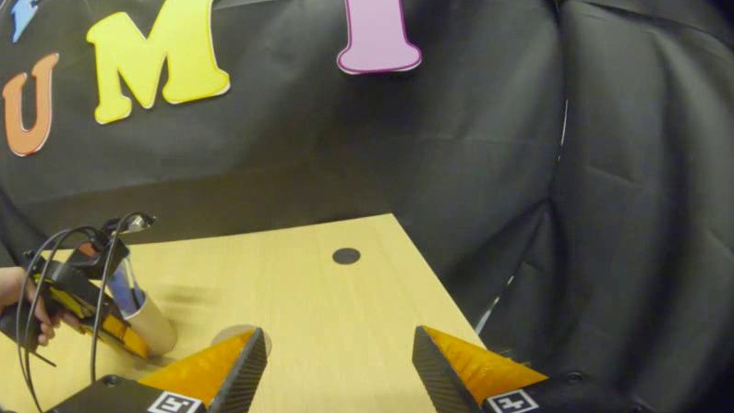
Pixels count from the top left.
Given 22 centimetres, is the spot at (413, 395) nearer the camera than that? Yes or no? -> no
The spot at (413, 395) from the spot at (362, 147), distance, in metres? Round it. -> About 0.55 metres.
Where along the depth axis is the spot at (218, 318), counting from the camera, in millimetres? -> 395 millimetres from the camera.
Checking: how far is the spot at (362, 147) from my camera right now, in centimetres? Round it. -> 65 centimetres.
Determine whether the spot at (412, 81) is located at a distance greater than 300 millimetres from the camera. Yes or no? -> yes
